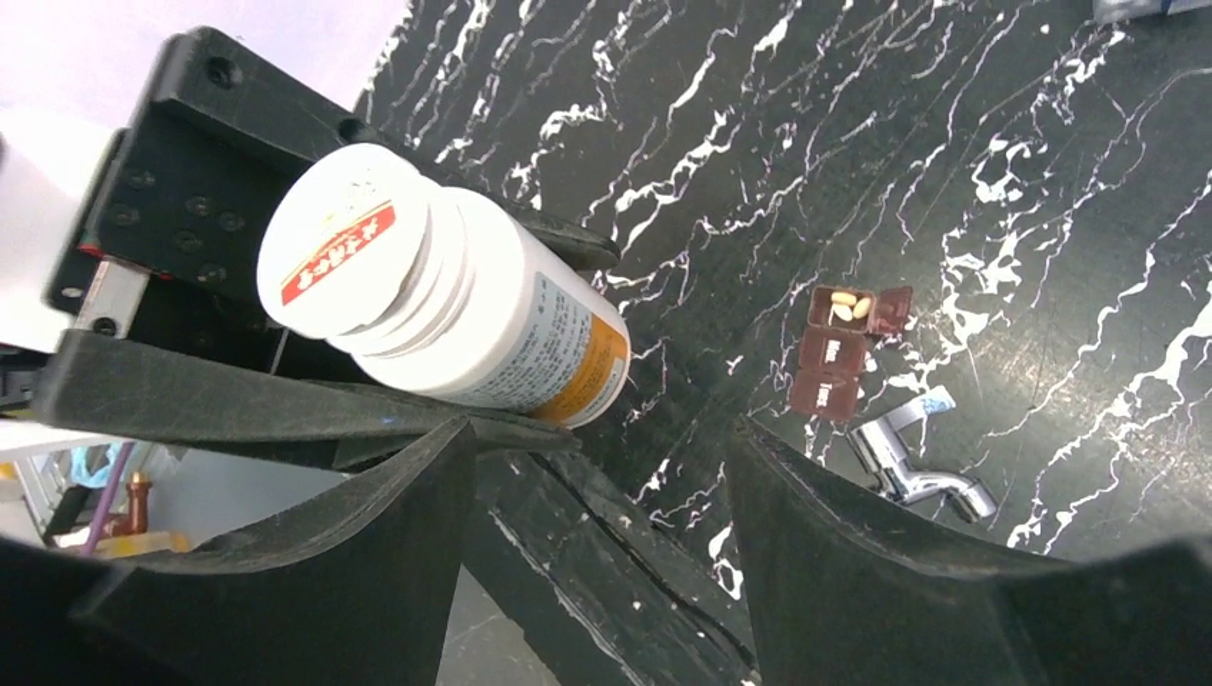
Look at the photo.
Query: Please say whether the white pill bottle seen at [406, 275] is too wide for gripper fingers that open to 10 cm.
Result: no
Query: Could you work out how the white pill bottle seen at [406, 275] must move to reach the lid seen at [342, 239], in terms of the camera's left/right, up/down and forward/back? (in cm) Use signs: + is right and up and forward.
Result: (-1.3, 0.7, 0.3)
